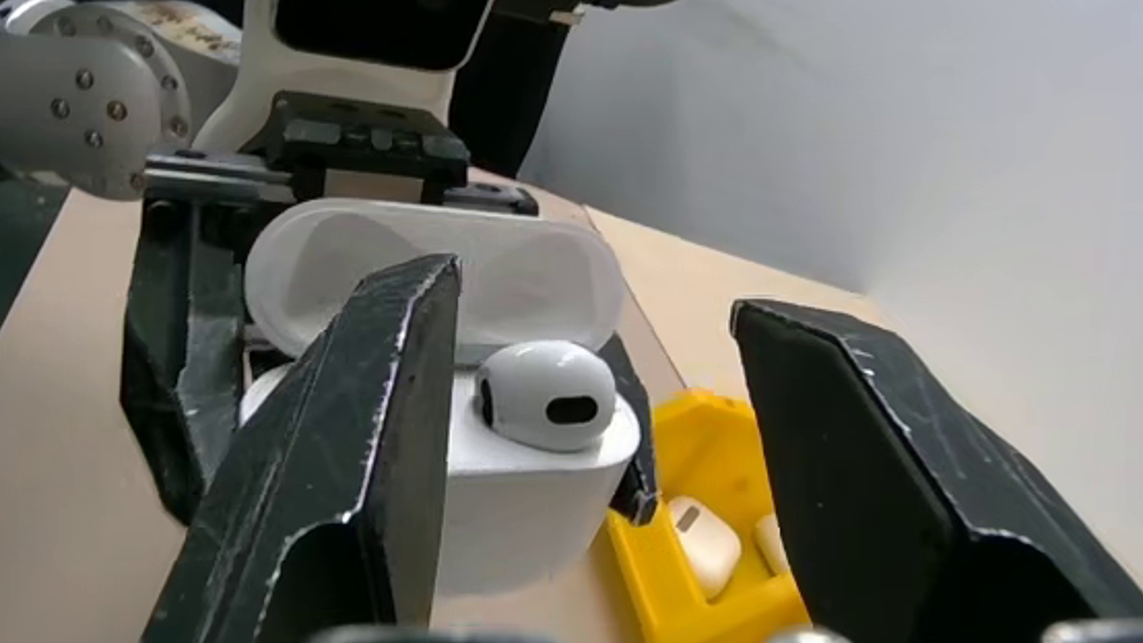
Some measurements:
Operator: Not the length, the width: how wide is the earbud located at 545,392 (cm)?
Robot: 1.9 cm
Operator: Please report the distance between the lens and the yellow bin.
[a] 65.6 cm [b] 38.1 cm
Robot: b
